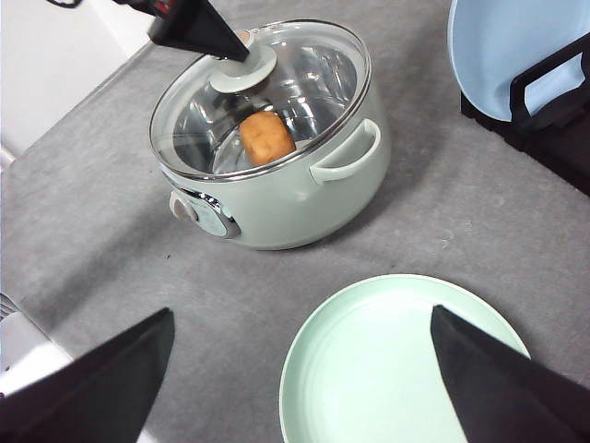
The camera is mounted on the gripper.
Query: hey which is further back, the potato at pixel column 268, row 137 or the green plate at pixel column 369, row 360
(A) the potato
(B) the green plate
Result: (A)
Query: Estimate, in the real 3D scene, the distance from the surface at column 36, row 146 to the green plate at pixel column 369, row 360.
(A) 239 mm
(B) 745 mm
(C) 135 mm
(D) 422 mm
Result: (B)
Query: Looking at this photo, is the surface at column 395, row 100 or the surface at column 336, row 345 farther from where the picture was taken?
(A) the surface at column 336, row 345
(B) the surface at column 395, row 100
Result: (B)
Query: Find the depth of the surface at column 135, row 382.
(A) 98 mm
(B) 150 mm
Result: (A)
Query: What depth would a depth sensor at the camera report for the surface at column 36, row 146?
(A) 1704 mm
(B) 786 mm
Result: (B)
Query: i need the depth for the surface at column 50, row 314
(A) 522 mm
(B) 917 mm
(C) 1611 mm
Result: (A)
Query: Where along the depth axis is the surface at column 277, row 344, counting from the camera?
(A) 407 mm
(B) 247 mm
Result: (A)
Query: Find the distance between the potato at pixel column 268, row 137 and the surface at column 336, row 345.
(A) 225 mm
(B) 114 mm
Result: (A)
